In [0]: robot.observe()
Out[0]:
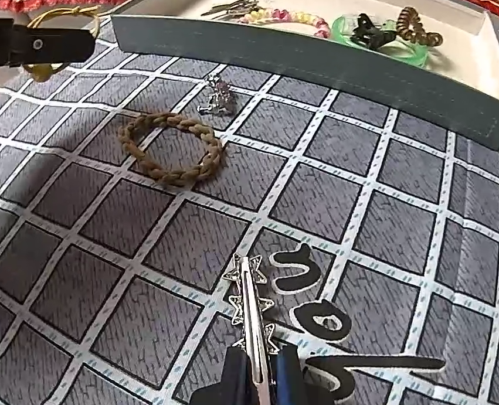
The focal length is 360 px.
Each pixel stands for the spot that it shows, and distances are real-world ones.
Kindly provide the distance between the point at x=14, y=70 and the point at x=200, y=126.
roughly 1578 mm

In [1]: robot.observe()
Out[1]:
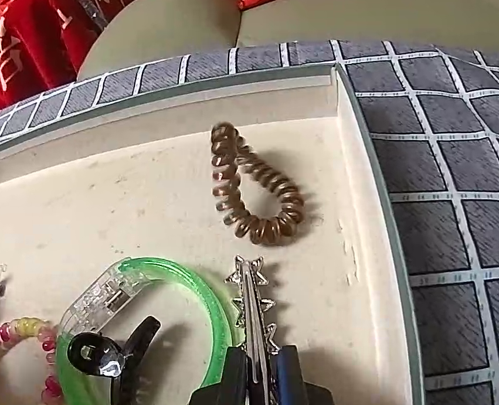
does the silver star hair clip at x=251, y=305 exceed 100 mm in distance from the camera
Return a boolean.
true

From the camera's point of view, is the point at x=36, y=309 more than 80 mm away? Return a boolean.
true

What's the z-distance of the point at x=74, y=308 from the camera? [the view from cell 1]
roughly 144 mm

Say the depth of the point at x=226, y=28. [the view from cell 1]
roughly 532 mm

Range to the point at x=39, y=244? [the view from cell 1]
roughly 188 mm

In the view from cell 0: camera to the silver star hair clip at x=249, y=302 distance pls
roughly 133 mm

